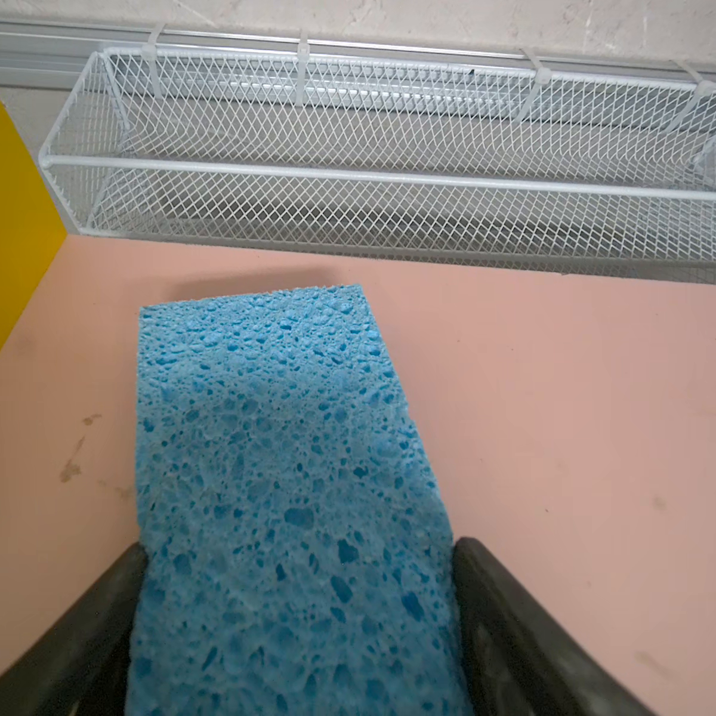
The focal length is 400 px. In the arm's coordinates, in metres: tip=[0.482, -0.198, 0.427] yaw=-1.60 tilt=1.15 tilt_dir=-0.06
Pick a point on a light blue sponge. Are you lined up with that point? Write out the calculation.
Light blue sponge: at (277, 434)
Where the gripper would land, going straight down: (301, 571)
Gap right in the picture ~ -0.007 m
Gap up in the picture ~ 0.024 m
Picture right, in the arm's axes = (cos(yaw), sin(yaw)) = (cos(-1.60), sin(-1.60)) = (-0.029, -1.000)
Picture up, in the arm's axes = (-sin(yaw), cos(yaw)) = (1.000, -0.029)
Move = gap right * picture right + gap up * picture up = -0.007 * (-0.029, -1.000) + 0.024 * (1.000, -0.029) = (0.024, 0.006) m
Goal = tip + move = (0.482, -0.198) + (0.024, 0.006) = (0.506, -0.192) m
Length of the move = sqrt(0.024**2 + 0.006**2) = 0.025 m
Lined up (within 0.02 m)? 0.025 >= 0.02, so no
